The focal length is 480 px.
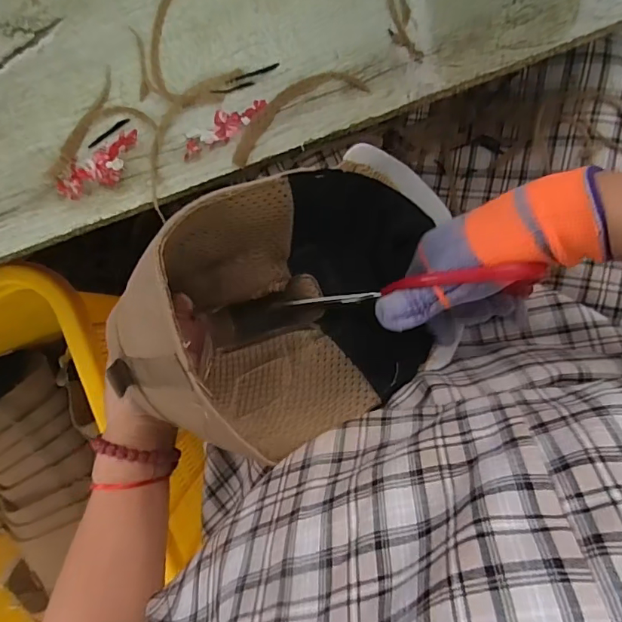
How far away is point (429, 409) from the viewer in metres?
0.264

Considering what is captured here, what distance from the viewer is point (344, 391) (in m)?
0.325

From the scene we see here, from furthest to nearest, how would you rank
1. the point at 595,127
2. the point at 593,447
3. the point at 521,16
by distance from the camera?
the point at 595,127 > the point at 521,16 > the point at 593,447

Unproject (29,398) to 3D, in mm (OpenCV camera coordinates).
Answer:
(-433, 134, 739)

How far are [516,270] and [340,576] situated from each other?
0.188m

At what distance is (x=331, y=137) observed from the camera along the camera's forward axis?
13.19 inches

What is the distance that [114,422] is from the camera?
33.9cm

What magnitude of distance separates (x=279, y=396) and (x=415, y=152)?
0.225m

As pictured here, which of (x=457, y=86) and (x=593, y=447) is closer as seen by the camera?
(x=593, y=447)

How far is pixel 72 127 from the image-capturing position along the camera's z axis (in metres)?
0.346

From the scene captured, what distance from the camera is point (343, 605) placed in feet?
0.554

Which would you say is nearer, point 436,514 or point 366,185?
point 436,514

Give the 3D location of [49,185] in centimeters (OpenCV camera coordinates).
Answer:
(-19.3, -9.3, 35.2)

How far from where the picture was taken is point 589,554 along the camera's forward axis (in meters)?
0.144

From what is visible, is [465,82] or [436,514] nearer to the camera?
[436,514]

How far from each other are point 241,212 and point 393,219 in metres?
0.132

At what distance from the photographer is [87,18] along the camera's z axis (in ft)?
1.128

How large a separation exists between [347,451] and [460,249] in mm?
131

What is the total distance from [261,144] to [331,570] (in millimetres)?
263

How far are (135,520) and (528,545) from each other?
0.915 ft

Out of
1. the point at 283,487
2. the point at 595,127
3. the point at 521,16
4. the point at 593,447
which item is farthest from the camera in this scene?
the point at 595,127

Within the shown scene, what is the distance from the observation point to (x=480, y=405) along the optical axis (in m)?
0.233

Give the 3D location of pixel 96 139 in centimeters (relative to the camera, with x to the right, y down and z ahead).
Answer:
(-15.7, -12.5, 34.7)
